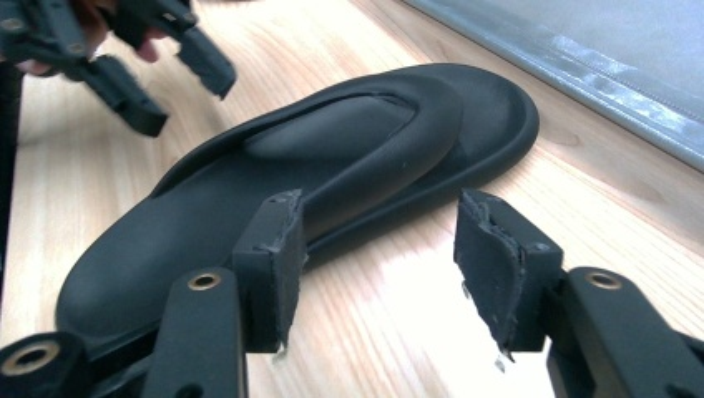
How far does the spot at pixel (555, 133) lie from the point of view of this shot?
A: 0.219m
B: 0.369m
A
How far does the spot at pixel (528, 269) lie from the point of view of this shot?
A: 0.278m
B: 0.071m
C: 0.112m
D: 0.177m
B
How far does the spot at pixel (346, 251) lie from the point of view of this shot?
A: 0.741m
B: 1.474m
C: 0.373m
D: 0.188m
D
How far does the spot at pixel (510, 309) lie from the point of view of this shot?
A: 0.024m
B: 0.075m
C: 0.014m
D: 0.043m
B
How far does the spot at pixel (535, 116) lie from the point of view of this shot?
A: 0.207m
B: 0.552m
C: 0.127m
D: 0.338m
A
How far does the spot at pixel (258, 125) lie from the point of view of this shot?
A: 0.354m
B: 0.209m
B
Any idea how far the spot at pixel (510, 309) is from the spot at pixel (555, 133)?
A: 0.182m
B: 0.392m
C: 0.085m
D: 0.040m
A
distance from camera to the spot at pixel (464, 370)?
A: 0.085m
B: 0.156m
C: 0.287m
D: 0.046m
B
